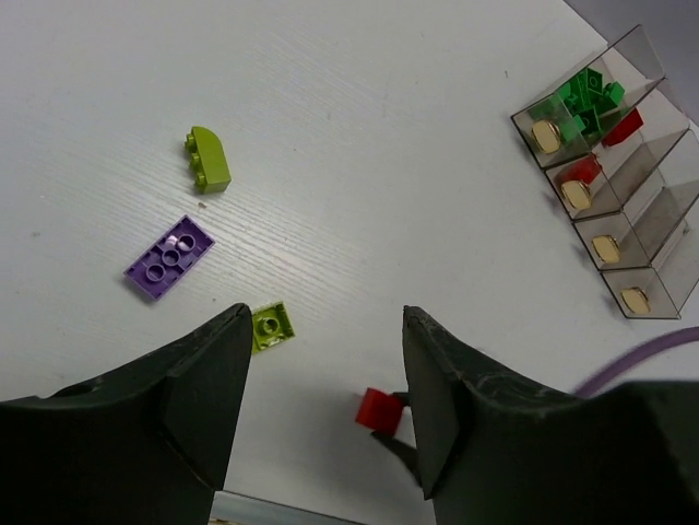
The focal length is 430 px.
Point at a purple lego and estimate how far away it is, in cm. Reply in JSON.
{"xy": [168, 259], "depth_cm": 33.2}
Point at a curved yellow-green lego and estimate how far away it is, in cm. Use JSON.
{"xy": [208, 163], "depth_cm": 33.6}
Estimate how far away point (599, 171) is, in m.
0.482
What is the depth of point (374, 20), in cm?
45.4
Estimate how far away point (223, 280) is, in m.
0.362
